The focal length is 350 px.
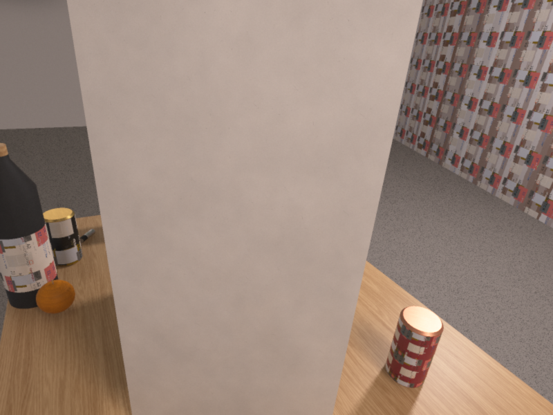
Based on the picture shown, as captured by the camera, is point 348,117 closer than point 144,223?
Yes

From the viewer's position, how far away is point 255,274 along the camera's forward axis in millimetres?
369

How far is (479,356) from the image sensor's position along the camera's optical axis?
65.4cm

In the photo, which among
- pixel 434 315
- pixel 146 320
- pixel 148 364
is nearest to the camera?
pixel 146 320

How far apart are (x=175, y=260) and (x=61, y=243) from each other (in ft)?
1.791

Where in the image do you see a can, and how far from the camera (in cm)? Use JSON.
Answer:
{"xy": [63, 236], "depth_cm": 77.2}

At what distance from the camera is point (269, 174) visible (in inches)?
12.63

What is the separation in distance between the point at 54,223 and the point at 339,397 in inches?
26.12

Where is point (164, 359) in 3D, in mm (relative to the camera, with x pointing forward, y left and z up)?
(439, 141, -190)

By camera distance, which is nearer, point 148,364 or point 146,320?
point 146,320

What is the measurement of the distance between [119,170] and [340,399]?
474 mm

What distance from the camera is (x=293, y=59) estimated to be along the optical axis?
278 mm

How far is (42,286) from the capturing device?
2.161 feet

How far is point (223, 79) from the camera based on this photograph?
29.0 centimetres

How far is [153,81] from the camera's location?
0.297 metres

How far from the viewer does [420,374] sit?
56.5cm

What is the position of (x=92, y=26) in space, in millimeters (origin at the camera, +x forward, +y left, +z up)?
(284, 149, 147)

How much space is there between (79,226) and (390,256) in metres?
1.769
